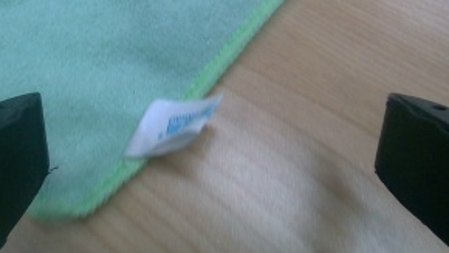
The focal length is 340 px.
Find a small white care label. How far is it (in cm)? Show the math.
Location: (172, 121)
Edge pixels: (172, 102), (176, 149)
Span in the image = sqrt((176 - 172)**2 + (149 - 102)**2) = 47 px
Actual span ~ 1.8 cm
Depth = focal length * actual span / span in the image = 340 * 1.8 / 47 = 13.0 cm
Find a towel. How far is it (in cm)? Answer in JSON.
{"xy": [93, 2], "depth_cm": 14.7}
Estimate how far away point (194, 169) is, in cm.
11.4
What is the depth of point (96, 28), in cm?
14.1
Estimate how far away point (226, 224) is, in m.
0.11
